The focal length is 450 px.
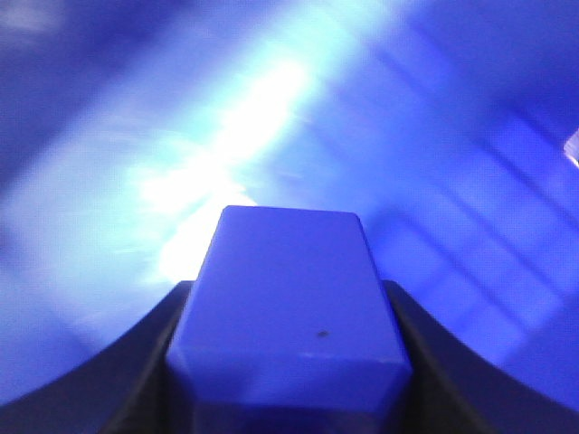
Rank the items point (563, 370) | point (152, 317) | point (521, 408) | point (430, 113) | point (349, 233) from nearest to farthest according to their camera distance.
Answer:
point (521, 408)
point (152, 317)
point (349, 233)
point (563, 370)
point (430, 113)

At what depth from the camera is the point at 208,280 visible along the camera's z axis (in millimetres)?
104

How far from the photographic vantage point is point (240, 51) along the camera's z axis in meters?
0.28

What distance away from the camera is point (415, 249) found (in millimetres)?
253

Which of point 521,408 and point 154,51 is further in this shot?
point 154,51

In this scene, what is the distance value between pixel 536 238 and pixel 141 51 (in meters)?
0.26

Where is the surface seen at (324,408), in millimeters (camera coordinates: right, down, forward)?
(7, 39, 85)

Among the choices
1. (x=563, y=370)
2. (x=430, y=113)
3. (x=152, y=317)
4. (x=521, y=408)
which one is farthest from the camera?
(x=430, y=113)

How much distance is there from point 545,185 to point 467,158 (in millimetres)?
46

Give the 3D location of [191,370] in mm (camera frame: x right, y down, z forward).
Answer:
(-18, 31, 82)

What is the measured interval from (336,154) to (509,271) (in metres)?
0.12

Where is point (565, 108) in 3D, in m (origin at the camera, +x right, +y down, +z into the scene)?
(0.155, -0.053, 0.253)

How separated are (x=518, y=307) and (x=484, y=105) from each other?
4.50 inches

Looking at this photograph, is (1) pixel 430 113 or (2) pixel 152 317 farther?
(1) pixel 430 113

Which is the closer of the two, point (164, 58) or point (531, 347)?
point (531, 347)

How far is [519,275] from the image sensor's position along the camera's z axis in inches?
9.65

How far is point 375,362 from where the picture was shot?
0.275 feet

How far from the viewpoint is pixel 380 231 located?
254 mm

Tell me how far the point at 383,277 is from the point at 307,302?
16.0 centimetres

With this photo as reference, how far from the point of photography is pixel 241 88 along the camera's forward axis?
283mm

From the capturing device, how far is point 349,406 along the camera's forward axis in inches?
3.35

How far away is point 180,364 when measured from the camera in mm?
82

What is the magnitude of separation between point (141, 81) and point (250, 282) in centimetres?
22.3
